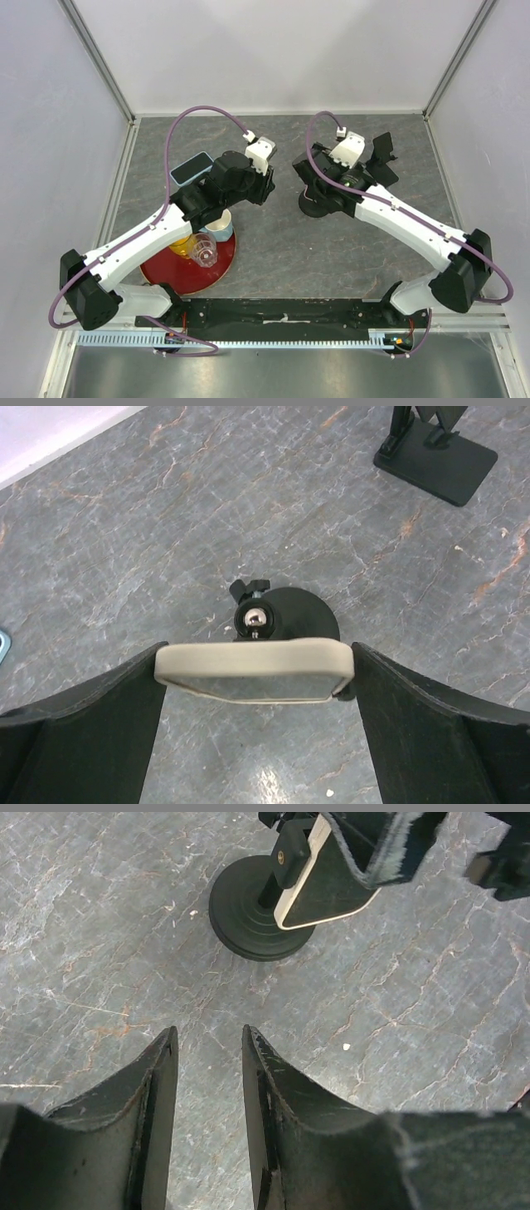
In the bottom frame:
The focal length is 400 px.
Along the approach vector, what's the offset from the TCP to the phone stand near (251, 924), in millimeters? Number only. 210
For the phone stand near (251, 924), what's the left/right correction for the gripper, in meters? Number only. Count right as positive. +0.038
